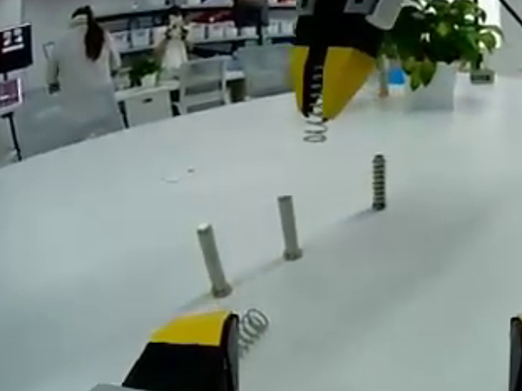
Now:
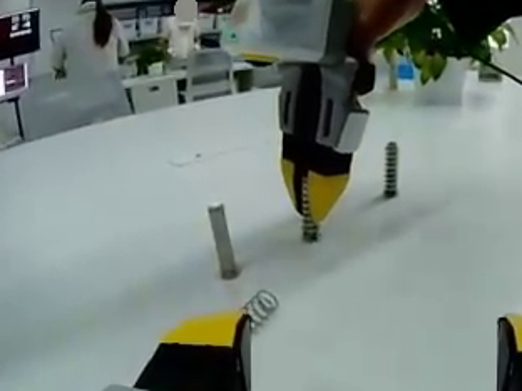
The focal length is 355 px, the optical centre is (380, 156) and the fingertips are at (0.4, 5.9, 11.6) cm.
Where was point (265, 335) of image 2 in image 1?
[256, 353]
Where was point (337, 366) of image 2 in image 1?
[327, 381]
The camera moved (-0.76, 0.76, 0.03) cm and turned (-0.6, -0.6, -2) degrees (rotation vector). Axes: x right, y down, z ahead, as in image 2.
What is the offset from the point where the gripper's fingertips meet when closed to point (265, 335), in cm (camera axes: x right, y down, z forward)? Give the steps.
Match in image 1: (256, 353)
Lens distortion: too large to triangulate
Depth ~ 18.4 cm
Right of the camera ~ -6.9 cm
Down from the camera ~ 10.7 cm
From the fingertips = (right, down, depth) - fingertips = (-6.9, 10.7, 18.4) - (0.4, 5.9, 11.6) = (-7.3, 4.8, 6.8) cm
Between the fingers? no
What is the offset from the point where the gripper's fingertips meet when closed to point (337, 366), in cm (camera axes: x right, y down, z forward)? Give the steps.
Match in image 1: (327, 381)
Lens distortion: too large to triangulate
Depth ~ 16.6 cm
Right of the camera ~ -2.3 cm
Down from the camera ~ 11.3 cm
From the fingertips = (right, down, depth) - fingertips = (-2.3, 11.3, 16.6) - (0.4, 5.9, 11.6) = (-2.7, 5.4, 5.0) cm
Between the fingers? no
